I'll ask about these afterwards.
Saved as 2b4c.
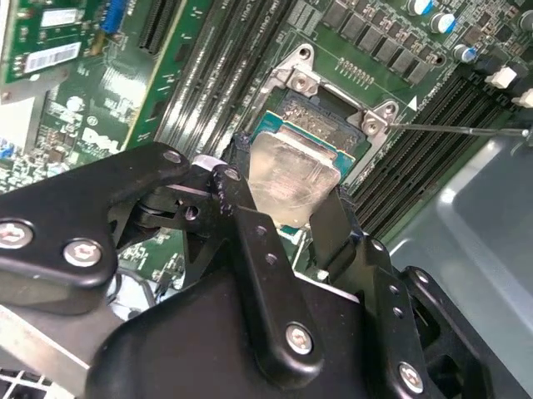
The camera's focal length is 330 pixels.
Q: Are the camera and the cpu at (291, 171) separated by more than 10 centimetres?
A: Yes.
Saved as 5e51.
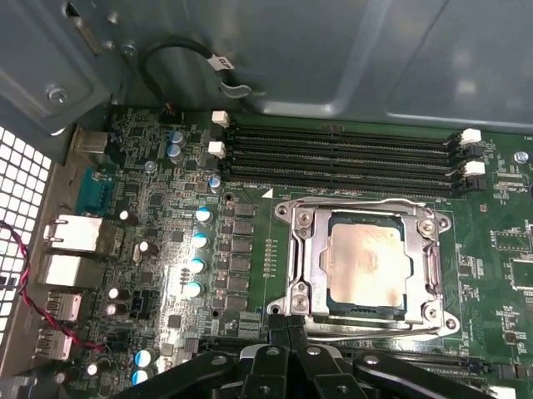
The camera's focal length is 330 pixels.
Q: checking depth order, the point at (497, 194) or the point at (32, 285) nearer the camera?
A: The point at (32, 285).
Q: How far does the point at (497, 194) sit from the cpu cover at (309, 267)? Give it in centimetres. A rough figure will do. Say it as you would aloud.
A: Twelve centimetres.
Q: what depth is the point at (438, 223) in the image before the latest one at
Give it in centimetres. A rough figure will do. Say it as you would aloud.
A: Twenty centimetres.
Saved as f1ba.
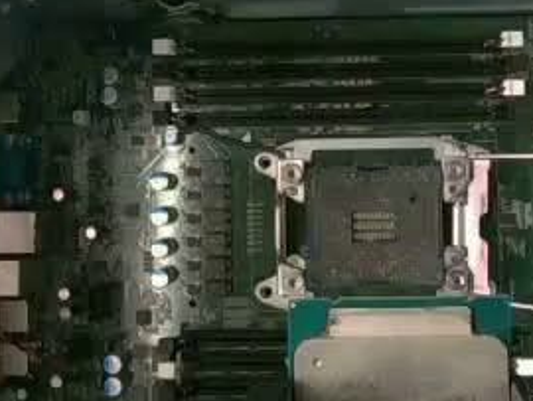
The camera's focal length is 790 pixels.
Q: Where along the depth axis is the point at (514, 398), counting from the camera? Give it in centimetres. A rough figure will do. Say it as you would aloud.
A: Fifteen centimetres.
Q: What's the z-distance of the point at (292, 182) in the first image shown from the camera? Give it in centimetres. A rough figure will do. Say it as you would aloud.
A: Fifteen centimetres.
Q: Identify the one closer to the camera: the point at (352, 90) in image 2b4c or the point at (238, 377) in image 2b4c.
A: The point at (238, 377) in image 2b4c.
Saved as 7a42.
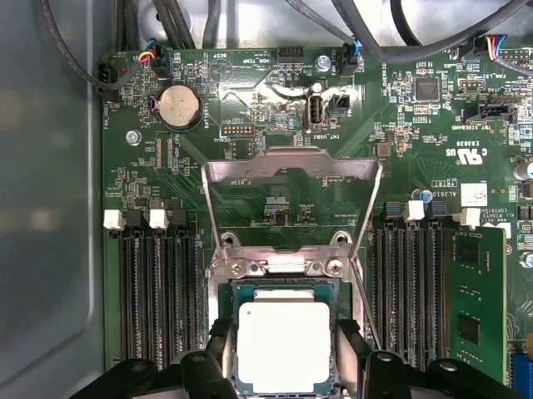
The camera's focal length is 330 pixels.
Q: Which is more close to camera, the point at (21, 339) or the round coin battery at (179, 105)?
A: The point at (21, 339).
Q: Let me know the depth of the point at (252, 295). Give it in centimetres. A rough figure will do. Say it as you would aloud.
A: Sixteen centimetres.
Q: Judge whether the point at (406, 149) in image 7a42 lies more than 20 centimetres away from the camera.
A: No.
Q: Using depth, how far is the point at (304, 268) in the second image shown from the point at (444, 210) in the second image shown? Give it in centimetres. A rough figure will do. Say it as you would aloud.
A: Nine centimetres.
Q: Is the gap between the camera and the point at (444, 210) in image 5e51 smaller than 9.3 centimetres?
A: No.
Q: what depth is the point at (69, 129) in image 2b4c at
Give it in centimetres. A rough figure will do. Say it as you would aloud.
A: Eighteen centimetres.
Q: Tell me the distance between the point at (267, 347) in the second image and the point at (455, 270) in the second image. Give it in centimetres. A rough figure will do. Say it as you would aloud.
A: Twelve centimetres.
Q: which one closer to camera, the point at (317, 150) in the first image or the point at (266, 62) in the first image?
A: The point at (317, 150) in the first image.
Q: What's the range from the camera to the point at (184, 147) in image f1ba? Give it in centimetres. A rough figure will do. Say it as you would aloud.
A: Thirty-five centimetres.
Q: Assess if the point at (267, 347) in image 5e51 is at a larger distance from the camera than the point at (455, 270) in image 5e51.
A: No.
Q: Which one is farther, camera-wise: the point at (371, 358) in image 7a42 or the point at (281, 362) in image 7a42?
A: The point at (281, 362) in image 7a42.
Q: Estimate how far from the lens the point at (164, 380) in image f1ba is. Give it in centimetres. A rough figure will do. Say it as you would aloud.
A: Thirty-four centimetres.
